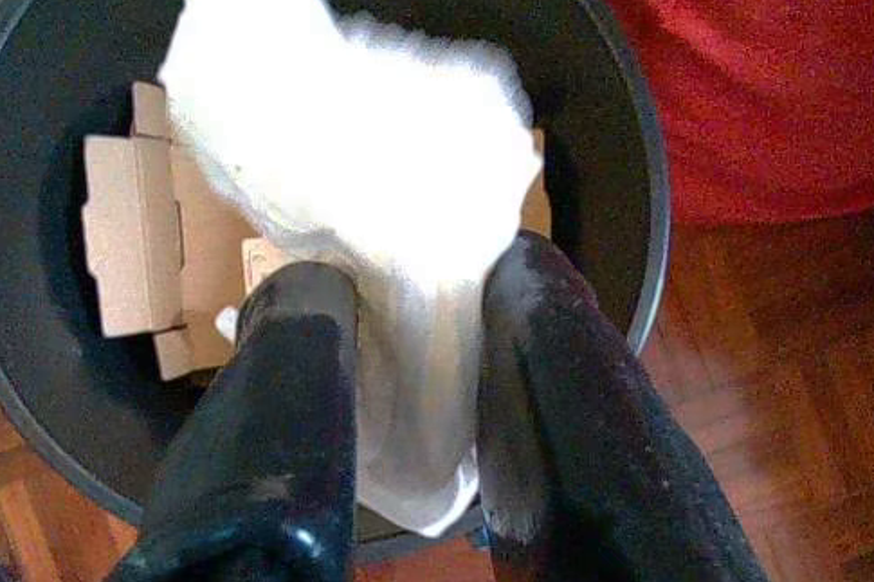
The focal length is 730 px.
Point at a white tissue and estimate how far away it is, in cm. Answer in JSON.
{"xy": [370, 141], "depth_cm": 8.3}
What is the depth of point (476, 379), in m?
0.08
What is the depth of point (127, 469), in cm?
32.4
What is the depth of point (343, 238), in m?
0.08
